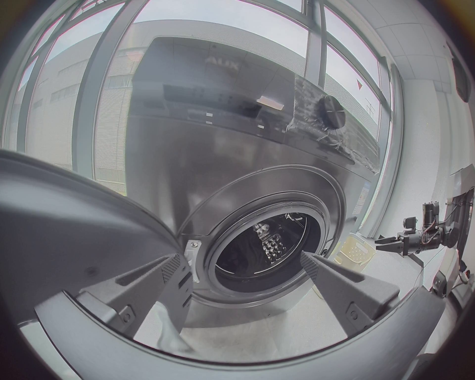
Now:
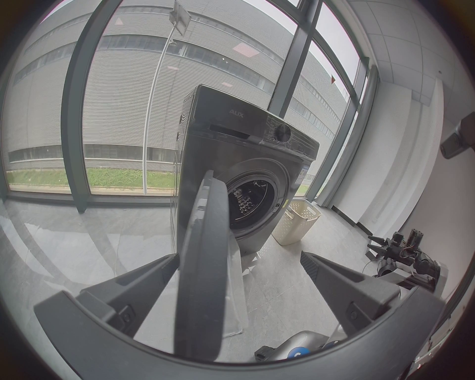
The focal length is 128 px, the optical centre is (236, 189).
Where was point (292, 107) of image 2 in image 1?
hidden
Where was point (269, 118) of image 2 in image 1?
[298, 80]
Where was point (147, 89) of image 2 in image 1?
hidden
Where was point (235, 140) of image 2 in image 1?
[227, 119]
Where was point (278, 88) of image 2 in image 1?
hidden
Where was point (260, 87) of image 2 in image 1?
hidden
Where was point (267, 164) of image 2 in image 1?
[308, 178]
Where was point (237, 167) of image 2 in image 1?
[242, 184]
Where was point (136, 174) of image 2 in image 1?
hidden
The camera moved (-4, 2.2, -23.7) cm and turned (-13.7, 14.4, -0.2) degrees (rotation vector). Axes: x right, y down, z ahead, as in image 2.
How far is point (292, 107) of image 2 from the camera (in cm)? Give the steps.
Same point in image 1: hidden, so can't triangulate
Depth by eye ≈ 104.5 cm
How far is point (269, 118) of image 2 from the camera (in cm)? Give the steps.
Same point in image 1: (298, 80)
Lens distortion: too large to triangulate
Depth by eye ≈ 36.0 cm
